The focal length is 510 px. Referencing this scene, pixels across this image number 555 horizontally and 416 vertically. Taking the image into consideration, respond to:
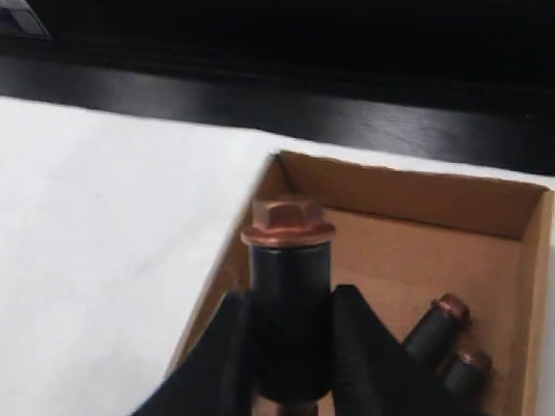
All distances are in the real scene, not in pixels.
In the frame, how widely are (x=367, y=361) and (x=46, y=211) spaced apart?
12.21 inches

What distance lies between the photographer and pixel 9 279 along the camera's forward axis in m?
0.32

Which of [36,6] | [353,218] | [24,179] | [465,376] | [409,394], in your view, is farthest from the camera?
[36,6]

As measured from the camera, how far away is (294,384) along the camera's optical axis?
107 millimetres

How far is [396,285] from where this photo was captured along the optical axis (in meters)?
0.28

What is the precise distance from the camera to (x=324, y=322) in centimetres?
10.8

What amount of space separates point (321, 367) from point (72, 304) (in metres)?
0.24

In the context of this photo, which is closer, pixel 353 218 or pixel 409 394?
pixel 409 394

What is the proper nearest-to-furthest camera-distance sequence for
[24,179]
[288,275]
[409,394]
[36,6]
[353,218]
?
[409,394]
[288,275]
[353,218]
[24,179]
[36,6]

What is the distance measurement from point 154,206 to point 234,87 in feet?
0.41

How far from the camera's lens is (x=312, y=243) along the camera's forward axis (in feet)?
0.34

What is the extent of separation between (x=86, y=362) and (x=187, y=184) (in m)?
0.12

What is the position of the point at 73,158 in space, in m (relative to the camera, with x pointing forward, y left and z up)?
(0.373, 0.148, 0.036)

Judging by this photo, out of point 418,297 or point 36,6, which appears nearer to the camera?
point 418,297

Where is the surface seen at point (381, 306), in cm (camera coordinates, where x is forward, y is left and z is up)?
(27.8, -5.6, -5.3)

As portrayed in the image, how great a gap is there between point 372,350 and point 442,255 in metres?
0.21

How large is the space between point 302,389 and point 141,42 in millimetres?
414

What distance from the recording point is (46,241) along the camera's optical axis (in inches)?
13.22

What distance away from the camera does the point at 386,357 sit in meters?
0.09

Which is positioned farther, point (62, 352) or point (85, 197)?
point (85, 197)

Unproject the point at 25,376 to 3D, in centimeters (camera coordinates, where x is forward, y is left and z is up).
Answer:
(28.5, 13.6, -9.1)

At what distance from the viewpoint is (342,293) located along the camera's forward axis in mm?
115

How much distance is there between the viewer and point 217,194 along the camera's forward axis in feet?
1.09
